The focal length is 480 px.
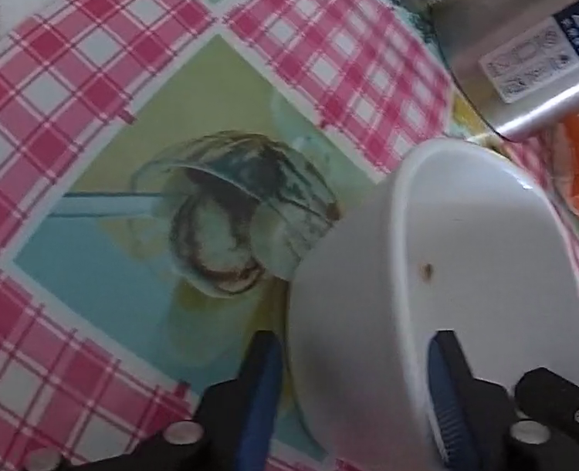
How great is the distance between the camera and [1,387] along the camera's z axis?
9.8 centimetres

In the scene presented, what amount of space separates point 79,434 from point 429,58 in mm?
274

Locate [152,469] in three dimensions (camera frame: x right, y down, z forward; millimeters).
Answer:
(-24, 39, 71)

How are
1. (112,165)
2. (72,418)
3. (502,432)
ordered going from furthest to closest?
(112,165) → (72,418) → (502,432)

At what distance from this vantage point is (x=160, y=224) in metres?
0.14

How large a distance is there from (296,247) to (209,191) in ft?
0.12

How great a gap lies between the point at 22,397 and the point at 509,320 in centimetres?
17.0

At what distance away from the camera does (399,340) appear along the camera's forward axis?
9.5 centimetres

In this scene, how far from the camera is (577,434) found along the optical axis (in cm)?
12.1

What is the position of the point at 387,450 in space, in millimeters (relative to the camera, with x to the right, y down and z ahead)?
(23, 53, 107)

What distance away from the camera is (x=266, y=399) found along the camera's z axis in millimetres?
99

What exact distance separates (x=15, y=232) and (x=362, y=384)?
9.7 centimetres

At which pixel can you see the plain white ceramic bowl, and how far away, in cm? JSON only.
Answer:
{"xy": [476, 279], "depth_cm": 17.9}

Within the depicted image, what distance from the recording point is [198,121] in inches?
6.20

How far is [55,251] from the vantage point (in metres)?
0.12

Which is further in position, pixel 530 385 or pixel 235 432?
pixel 530 385

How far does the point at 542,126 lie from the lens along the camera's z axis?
295 millimetres

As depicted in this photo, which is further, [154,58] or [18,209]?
[154,58]
